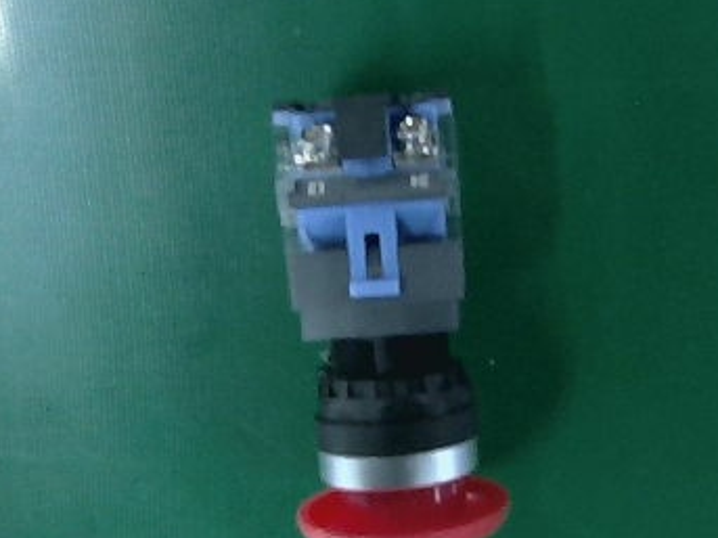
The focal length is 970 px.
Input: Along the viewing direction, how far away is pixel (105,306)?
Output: About 19.9 centimeters.
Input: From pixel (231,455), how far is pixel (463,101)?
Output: About 8.5 centimeters.
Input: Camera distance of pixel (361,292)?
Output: About 16.8 centimeters.
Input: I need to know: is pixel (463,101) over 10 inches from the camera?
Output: Nope.
